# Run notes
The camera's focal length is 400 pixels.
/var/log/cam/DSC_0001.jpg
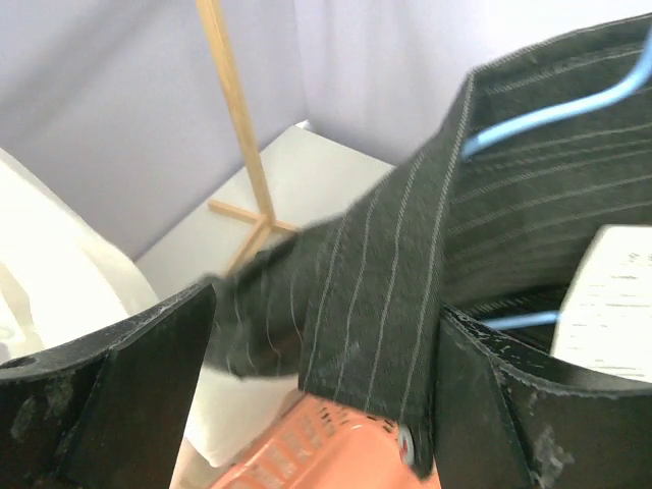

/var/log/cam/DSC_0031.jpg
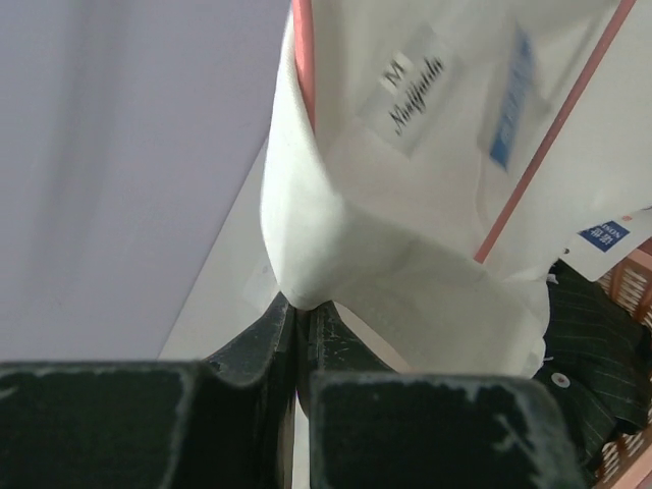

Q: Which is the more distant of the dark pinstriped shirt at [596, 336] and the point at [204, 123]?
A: point at [204, 123]
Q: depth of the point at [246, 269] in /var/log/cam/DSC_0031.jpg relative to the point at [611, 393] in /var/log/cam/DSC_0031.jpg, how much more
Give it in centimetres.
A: 44
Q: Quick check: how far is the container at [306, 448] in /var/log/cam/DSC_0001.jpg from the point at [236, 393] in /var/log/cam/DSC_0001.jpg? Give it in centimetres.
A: 23
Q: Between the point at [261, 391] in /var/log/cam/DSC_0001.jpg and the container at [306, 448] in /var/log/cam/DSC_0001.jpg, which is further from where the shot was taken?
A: container at [306, 448] in /var/log/cam/DSC_0001.jpg
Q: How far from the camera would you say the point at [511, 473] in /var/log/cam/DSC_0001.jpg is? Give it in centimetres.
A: 7
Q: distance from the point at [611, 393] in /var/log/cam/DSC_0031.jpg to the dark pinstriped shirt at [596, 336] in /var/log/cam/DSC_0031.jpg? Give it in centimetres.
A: 4
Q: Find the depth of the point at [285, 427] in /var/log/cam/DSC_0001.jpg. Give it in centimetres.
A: 39
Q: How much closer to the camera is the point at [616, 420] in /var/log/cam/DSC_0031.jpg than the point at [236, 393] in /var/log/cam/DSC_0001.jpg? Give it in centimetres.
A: 5
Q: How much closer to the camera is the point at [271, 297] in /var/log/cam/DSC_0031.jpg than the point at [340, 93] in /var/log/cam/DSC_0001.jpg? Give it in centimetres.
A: 20
